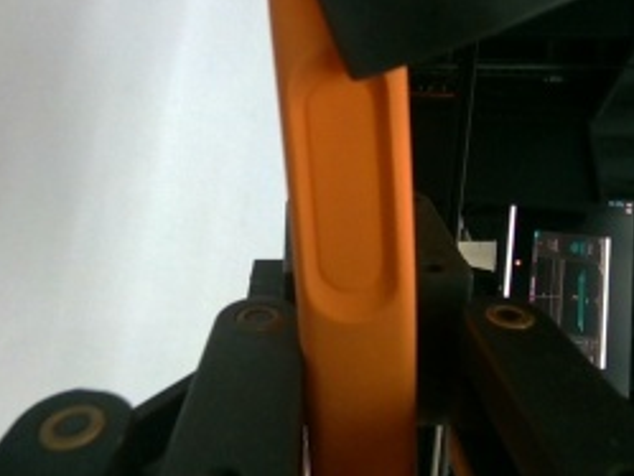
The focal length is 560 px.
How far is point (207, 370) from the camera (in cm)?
6.4
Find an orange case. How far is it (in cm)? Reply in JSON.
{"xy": [342, 115], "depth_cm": 5.5}
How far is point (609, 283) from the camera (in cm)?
155.9
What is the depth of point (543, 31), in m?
1.498
